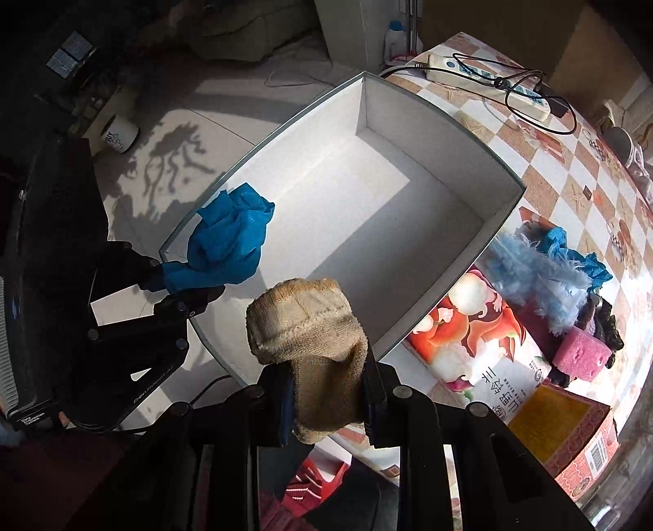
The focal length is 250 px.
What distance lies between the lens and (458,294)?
0.191 m

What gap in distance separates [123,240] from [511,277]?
165.6 cm

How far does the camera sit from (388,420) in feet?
0.228

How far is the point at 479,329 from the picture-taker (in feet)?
0.598

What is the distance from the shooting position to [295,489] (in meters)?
0.453

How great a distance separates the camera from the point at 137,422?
36.23 inches

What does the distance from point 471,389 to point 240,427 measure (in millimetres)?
196

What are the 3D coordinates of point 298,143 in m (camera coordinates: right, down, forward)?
(-0.032, -0.140, 0.233)

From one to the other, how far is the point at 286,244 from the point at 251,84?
1.358m

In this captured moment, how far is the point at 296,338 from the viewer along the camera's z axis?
8.9 centimetres

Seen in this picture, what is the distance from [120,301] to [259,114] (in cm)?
123.2

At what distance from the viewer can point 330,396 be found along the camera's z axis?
0.086 m

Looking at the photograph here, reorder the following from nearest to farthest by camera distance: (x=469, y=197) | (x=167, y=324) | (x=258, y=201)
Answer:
1. (x=167, y=324)
2. (x=258, y=201)
3. (x=469, y=197)

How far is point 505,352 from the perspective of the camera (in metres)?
0.175

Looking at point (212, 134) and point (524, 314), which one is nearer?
point (524, 314)

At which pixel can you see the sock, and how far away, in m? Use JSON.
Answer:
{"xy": [310, 331], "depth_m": 0.090}

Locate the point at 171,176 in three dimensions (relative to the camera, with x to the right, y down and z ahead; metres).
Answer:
(-0.835, -0.543, 1.064)

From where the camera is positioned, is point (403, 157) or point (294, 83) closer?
point (403, 157)
